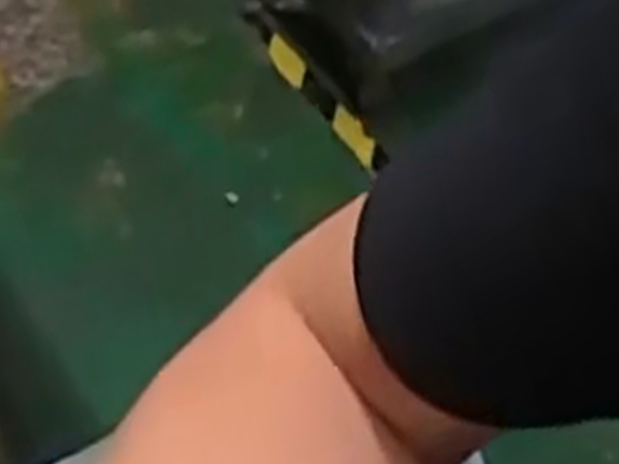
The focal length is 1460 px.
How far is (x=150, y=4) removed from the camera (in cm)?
189.2

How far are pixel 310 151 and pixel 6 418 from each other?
0.589 m

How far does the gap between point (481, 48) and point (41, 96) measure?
1.777ft

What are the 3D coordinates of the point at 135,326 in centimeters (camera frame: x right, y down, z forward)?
(-18.8, 10.3, 157.6)

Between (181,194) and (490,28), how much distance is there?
0.417 meters

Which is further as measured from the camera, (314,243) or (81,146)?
(81,146)

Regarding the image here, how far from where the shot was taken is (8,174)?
1.730 meters

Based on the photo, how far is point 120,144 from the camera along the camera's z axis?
1.775 m

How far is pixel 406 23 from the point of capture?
5.563 ft

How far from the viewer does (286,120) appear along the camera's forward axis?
5.972 ft

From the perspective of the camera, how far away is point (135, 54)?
184.6 cm

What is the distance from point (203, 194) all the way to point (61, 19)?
0.311 m

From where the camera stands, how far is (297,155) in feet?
5.907

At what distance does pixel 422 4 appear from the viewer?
169.1 cm

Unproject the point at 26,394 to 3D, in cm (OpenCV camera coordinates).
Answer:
(-27.3, 15.8, 140.1)

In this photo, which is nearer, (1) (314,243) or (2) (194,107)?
(1) (314,243)

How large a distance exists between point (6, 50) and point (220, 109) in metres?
0.277

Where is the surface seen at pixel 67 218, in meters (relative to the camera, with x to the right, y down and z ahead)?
(-0.285, -0.016, 1.703)

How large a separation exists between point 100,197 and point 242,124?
0.201 meters

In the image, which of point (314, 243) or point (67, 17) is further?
point (67, 17)

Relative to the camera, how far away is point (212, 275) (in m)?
1.702
